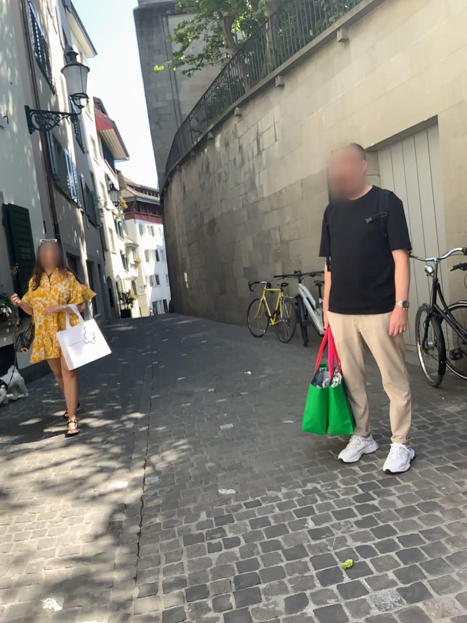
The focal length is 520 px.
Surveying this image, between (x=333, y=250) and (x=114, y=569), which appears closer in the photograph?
(x=114, y=569)

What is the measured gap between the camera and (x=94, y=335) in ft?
16.3

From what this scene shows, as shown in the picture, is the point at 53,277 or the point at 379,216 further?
the point at 53,277

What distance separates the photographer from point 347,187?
9.80ft

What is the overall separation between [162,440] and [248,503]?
1.47m

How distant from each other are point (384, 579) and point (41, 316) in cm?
362

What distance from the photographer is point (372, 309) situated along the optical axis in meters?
2.96

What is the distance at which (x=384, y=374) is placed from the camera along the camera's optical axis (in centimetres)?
299

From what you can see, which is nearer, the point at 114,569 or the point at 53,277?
the point at 114,569

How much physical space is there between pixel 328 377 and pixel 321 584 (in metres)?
1.38

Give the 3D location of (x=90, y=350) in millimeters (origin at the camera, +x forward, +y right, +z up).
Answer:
(4867, -1343, -379)

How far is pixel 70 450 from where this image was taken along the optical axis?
4043 millimetres

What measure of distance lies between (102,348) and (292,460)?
2342 mm

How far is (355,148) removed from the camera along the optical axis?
3023 millimetres

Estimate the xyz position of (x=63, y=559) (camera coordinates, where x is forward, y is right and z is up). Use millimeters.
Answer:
(2482, -812, -1185)

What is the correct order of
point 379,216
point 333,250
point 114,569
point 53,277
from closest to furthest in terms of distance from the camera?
point 114,569
point 379,216
point 333,250
point 53,277

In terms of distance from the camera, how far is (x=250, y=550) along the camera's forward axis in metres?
2.36

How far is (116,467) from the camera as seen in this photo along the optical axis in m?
3.63

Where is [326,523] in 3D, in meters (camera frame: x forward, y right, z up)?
(2.48, 0.43, -1.01)

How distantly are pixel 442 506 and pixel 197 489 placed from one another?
136cm

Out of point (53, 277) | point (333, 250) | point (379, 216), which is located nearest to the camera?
point (379, 216)

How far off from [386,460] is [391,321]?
80 cm

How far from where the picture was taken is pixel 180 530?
2.64 meters
